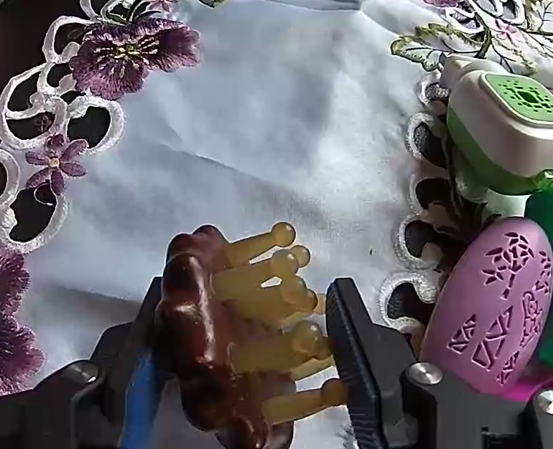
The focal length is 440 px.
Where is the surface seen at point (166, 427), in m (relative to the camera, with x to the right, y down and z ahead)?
(-0.033, 0.065, 0.125)

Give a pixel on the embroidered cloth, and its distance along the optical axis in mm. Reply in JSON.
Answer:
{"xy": [298, 115], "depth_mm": 184}

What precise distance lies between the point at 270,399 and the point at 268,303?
23 mm

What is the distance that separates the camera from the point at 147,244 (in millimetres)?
150

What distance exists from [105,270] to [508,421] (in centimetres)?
12.7

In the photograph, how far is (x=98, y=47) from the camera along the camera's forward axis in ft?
0.605

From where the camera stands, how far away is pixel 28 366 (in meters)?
0.123

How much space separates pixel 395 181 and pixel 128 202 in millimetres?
106

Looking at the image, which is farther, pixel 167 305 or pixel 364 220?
pixel 364 220

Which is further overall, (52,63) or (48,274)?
(52,63)

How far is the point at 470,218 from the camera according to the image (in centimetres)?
17.7

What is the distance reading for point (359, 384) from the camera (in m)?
0.087

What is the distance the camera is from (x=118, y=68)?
0.181m

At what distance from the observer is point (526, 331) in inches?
5.12

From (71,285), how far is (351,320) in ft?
0.308

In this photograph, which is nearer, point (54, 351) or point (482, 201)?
point (54, 351)

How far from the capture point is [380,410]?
7.6cm

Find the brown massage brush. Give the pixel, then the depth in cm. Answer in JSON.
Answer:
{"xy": [215, 341], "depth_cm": 9.4}

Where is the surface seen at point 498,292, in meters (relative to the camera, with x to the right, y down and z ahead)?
(0.074, 0.024, 0.134)

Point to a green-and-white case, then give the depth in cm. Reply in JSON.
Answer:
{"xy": [513, 130], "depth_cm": 14.5}
